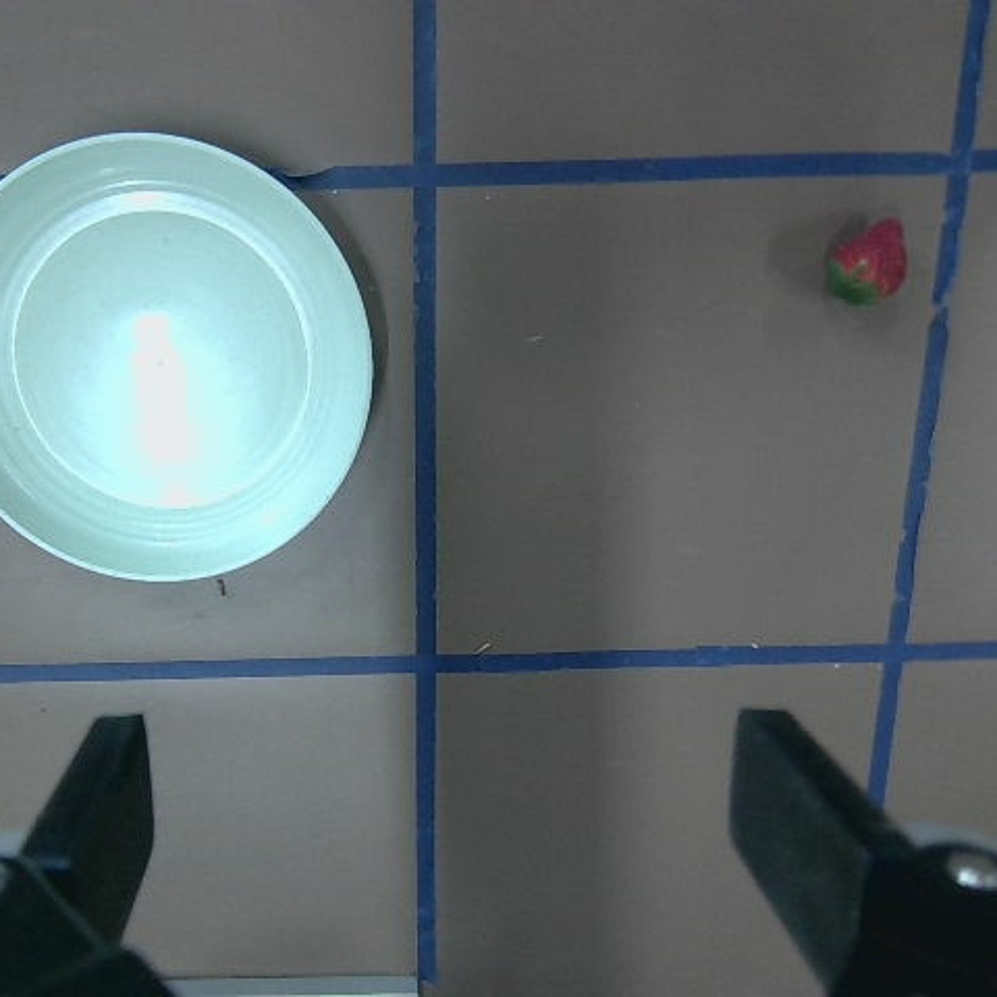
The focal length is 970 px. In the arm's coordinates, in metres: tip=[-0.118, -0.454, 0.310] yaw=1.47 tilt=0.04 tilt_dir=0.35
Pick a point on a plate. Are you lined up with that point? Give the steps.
Plate: pixel (148, 343)
Spot straight below the gripper: (396, 419)
Error right in the image ≈ -0.113 m
Error up in the image ≈ 0.038 m
Image right, in the arm's axes = (cos(yaw), sin(yaw)) = (cos(1.47), sin(1.47)) = (0.101, 0.995)
Image up, in the arm's axes = (-sin(yaw), cos(yaw)) = (-0.995, 0.101)
Move = error right × image right + error up × image up = -0.113 × (0.101, 0.995) + 0.038 × (-0.995, 0.101) = (-0.049, -0.109) m
Goal = tip + move = (-0.118, -0.454) + (-0.049, -0.109) = (-0.167, -0.563) m
Length of the move = √((-0.049)² + (-0.109)²) = 0.120 m
Lined up (within 0.02 m)? 0.120 ≥ 0.02, so no
